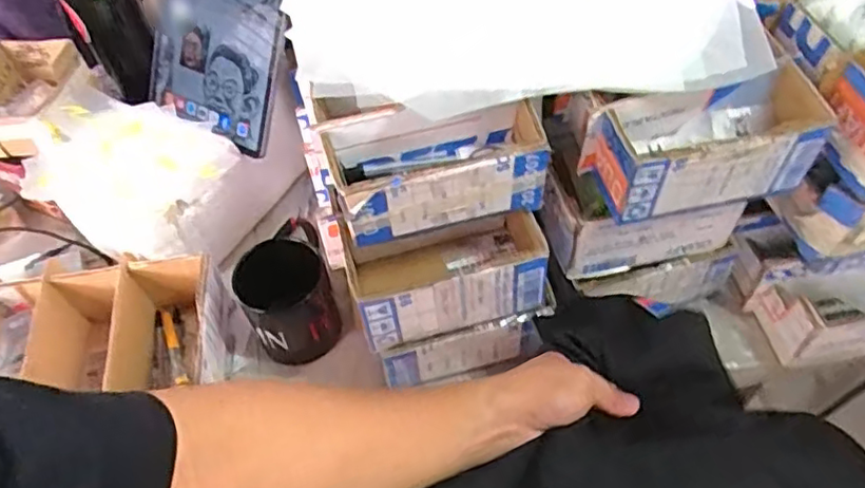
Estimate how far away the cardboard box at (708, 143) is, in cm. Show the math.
Opposite edges: (578, 172), (832, 110)
Real span ≈ 19.8 cm
Span in the image = √((832 - 578)² + (172 - 110)²) = 261 px
Focal length ≈ 660 px
Depth = focal length · real span / span in the image = 660 · 19.8 / 261 = 50.1 cm
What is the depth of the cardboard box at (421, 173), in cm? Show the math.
Opposite edges: (335, 188), (548, 141)
Real span ≈ 16.6 cm
Span in the image = √((548 - 335)² + (188 - 141)²) = 218 px
Depth = focal length · real span / span in the image = 660 · 16.6 / 218 = 50.3 cm
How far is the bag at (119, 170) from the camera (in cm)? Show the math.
Opposite edges: (27, 166), (215, 225)
Real span ≈ 20.3 cm
Span in the image = √((215 - 27)² + (225 - 166)²) = 197 px
Depth = focal length · real span / span in the image = 660 · 20.3 / 197 = 68.0 cm
